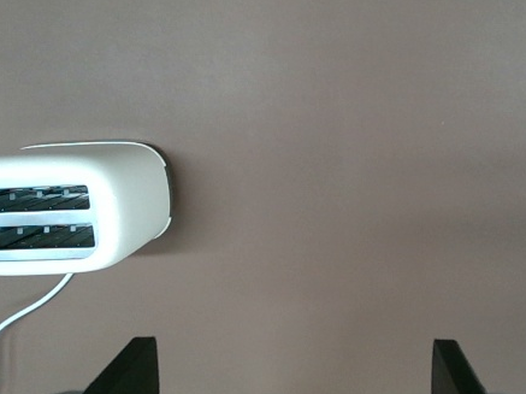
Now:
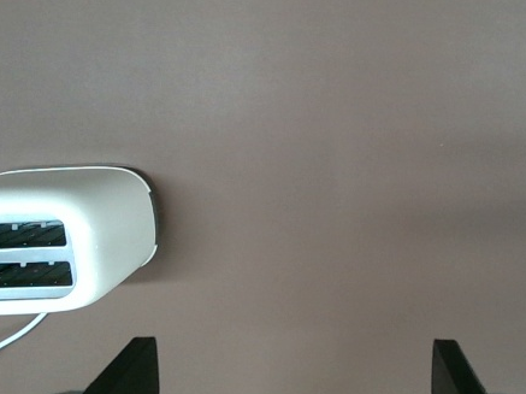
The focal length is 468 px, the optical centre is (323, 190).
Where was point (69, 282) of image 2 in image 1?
[91, 244]
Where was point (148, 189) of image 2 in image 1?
[164, 164]
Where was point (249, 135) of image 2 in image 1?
[260, 113]
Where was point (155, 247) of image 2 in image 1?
[170, 219]
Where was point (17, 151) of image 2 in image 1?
[40, 127]
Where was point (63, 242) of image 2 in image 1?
[86, 206]
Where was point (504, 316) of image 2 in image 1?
[503, 288]
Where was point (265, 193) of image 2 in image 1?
[274, 168]
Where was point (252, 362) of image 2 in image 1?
[260, 332]
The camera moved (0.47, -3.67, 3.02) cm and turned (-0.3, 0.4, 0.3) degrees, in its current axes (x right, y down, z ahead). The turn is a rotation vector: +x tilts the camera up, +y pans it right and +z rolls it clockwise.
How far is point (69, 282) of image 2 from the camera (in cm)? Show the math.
Match in image 1: (91, 244)
Lens distortion: small
Without the rotation = (91, 244) rotated by (0.3, -0.4, -0.3) degrees = (87, 243)
Disparity in y = 243 - 282 = -39 px
Pixels from centre = 243 - 190 = 53 px
Depth = (focal length * move down - pixels from centre * move ahead) / disparity = (468 * (-3.67) - 53 * 3.02) / (-39) = (-1717.56 - 160.06) / (-39) = -1877.62 / (-39) = 48.1 cm
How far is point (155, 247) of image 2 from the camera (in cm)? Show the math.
Match in image 1: (170, 219)
Lens distortion: small
Without the rotation = (170, 219) rotated by (0.3, -0.4, -0.3) degrees = (167, 217)
Disparity in y = 217 - 247 = -30 px
Pixels from centre = 217 - 190 = 27 px
Depth = (focal length * move down - pixels from centre * move ahead) / disparity = (468 * (-3.67) - 27 * 3.02) / (-30) = (-1717.56 - 81.54) / (-30) = -1799.1 / (-30) = 60.0 cm
